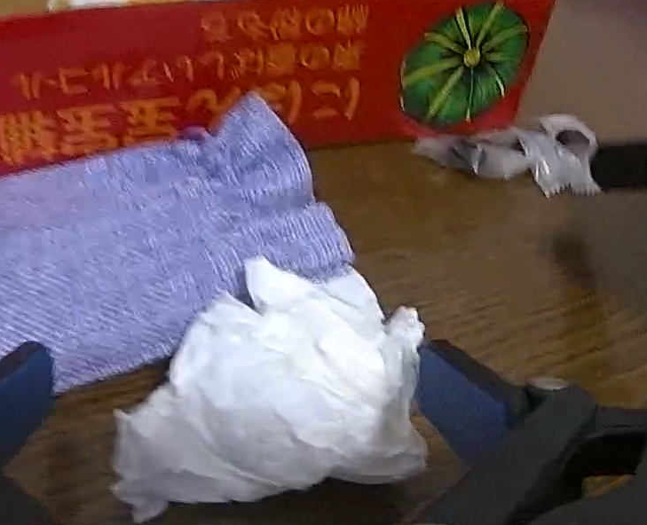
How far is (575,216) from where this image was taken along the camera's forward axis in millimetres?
256

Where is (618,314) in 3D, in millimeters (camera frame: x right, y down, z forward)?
(106, 21, 221)

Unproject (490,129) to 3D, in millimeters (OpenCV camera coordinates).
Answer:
(76, -58, 287)

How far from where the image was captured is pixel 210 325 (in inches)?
6.26

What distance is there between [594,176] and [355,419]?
144 mm

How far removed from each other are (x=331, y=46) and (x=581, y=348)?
0.135m

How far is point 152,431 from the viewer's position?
14.5 centimetres

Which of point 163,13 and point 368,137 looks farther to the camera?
point 368,137

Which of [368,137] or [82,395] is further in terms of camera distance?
[368,137]

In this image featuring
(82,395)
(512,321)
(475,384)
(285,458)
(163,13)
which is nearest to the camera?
(475,384)

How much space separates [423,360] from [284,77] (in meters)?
0.126

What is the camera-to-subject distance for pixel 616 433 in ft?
0.297

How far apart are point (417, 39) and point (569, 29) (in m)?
0.214

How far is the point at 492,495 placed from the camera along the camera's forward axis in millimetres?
75

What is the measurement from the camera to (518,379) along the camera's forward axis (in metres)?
0.197

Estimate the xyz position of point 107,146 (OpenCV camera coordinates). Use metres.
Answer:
(-0.076, -0.041, 0.224)

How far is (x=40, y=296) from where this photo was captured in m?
0.173

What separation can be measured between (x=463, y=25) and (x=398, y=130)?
0.171 ft

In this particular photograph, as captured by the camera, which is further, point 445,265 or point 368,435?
point 445,265

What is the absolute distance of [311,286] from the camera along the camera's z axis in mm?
172

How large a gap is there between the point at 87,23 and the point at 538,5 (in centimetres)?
17.3

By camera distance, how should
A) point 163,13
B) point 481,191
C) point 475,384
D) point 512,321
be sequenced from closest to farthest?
point 475,384 < point 163,13 < point 512,321 < point 481,191

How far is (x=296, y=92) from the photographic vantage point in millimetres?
236
